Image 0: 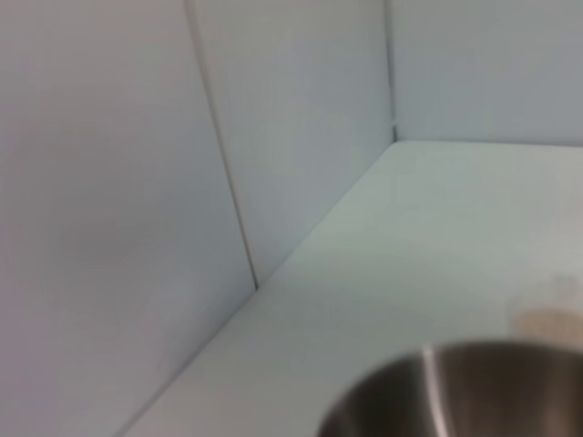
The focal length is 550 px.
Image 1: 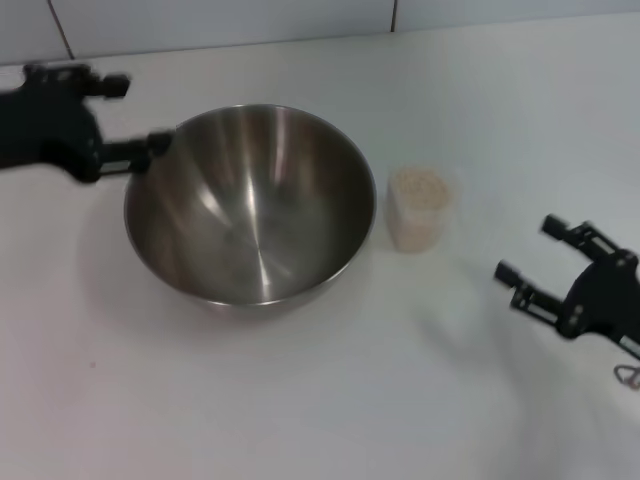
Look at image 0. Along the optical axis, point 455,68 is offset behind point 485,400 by 40.4 centimetres.
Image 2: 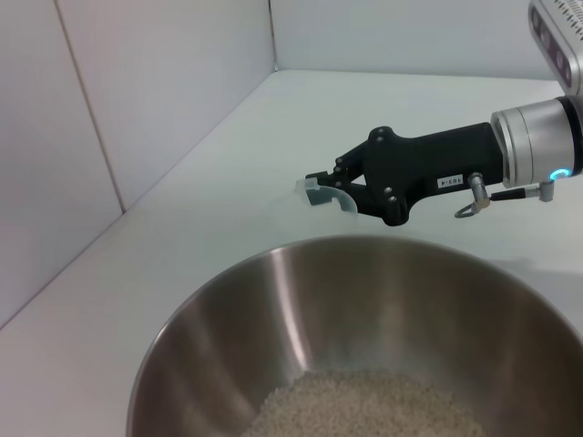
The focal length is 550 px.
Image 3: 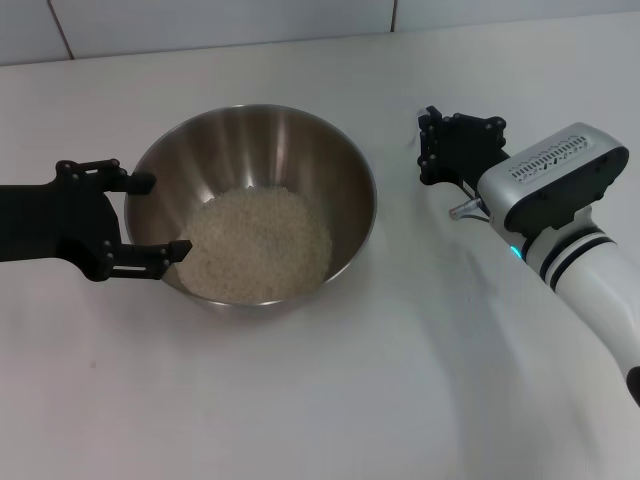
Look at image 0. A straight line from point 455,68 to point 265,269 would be 39.5 centimetres long.
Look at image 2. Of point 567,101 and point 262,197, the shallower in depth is point 567,101.
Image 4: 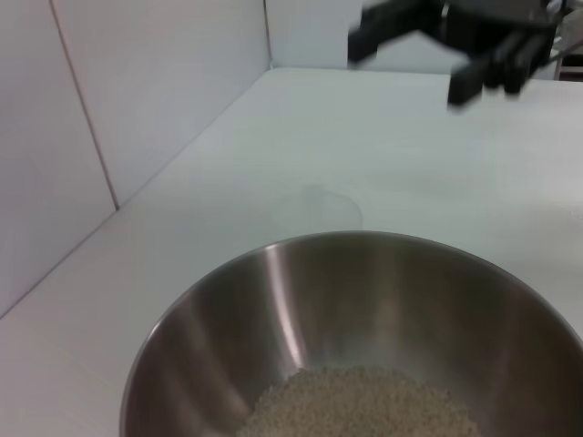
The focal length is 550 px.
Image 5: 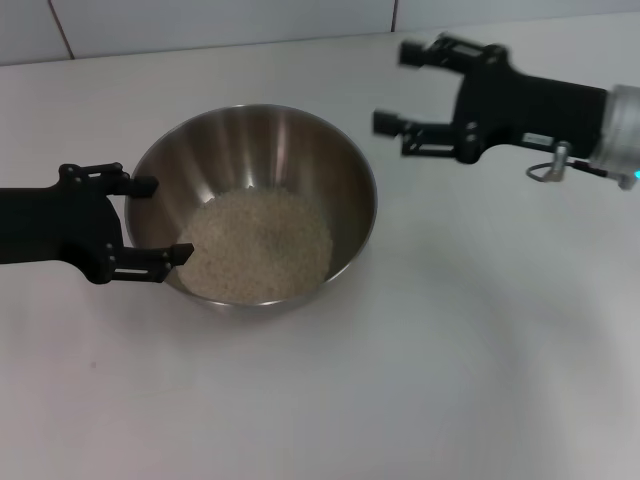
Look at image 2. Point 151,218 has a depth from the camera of 55.3 centimetres.
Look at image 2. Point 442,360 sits 34.7 centimetres from the camera.
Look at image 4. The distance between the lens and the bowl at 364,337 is 36.4 centimetres.
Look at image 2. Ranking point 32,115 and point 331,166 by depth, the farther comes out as point 331,166.
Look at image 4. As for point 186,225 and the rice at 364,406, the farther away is point 186,225.
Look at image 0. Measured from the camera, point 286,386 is 47.0 centimetres away.
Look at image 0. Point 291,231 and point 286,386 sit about 21.2 centimetres from each other.
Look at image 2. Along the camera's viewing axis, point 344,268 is 35.5 centimetres out.
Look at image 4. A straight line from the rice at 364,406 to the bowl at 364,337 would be 4.3 centimetres long.
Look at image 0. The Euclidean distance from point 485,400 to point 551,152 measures 48.0 centimetres.
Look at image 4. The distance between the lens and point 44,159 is 46.5 centimetres.
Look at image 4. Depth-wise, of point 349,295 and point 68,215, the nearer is point 349,295.
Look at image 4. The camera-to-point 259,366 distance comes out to 34.9 centimetres.
